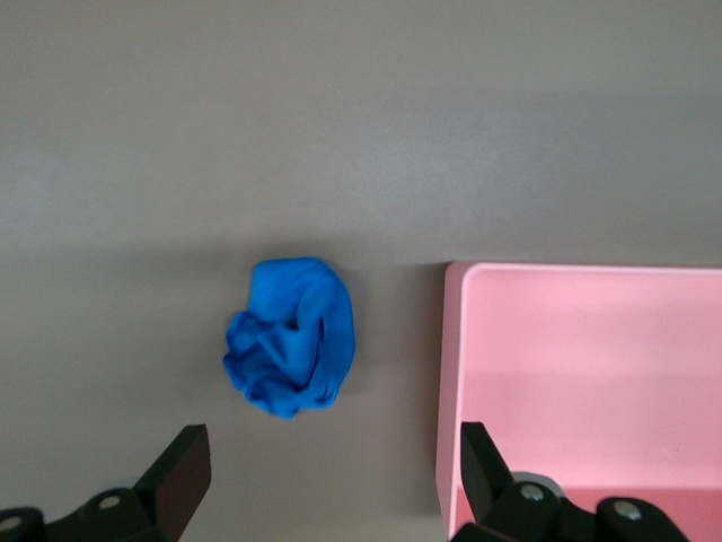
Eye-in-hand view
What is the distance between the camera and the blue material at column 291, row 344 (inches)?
Around 14.3 inches.

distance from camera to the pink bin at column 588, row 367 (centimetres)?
The camera is 40.7 centimetres from the pink bin at column 588, row 367.

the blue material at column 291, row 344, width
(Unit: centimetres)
Somewhere near 10.6 centimetres.

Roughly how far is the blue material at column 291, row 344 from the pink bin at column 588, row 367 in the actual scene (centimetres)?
27.6 centimetres or so.

